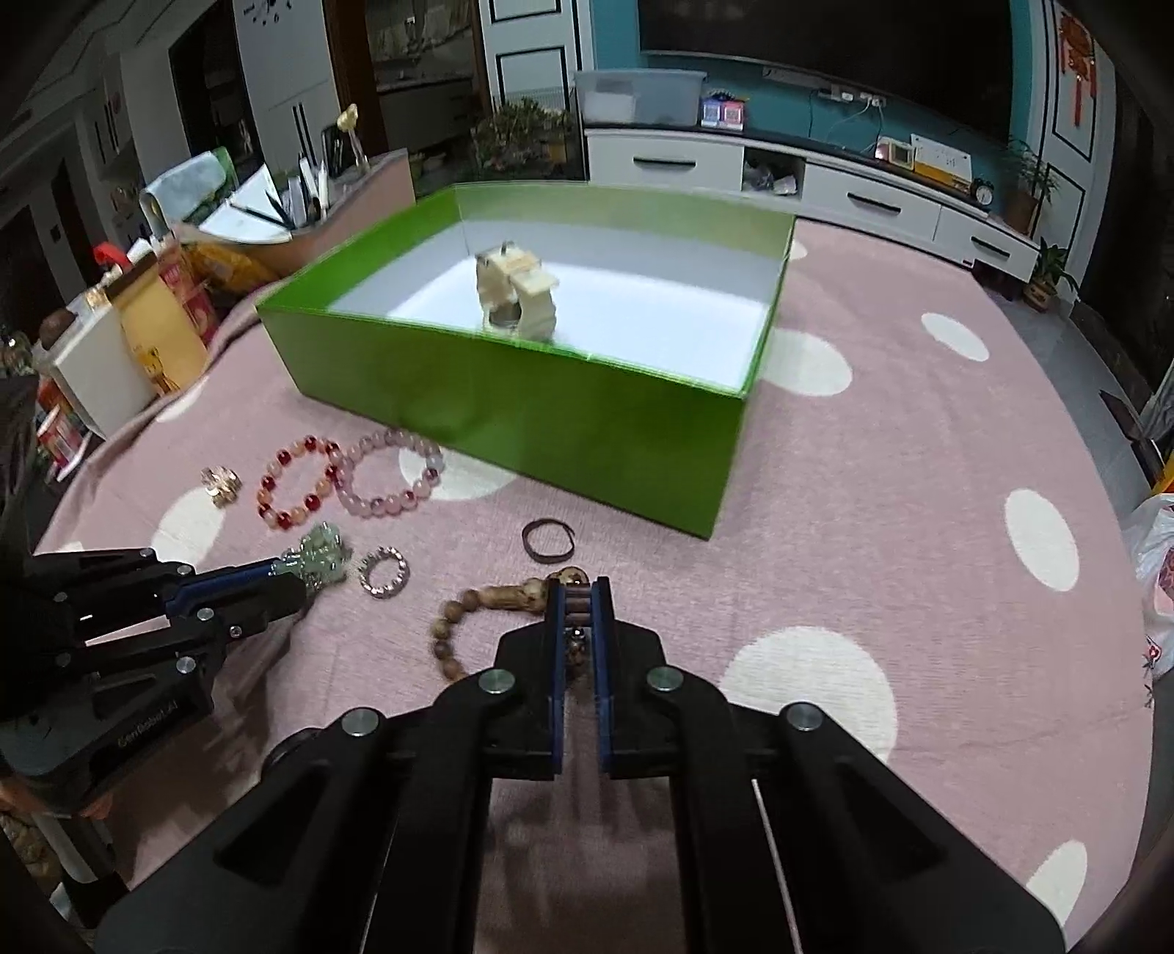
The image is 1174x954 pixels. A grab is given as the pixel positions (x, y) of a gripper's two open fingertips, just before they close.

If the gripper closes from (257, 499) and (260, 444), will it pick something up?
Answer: No

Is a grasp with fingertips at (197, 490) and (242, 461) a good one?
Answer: No

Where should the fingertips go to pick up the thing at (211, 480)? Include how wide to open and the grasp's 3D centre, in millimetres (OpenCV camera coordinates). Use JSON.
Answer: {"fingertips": [[204, 513], [247, 463]], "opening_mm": 43, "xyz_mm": [-212, 7, 208]}

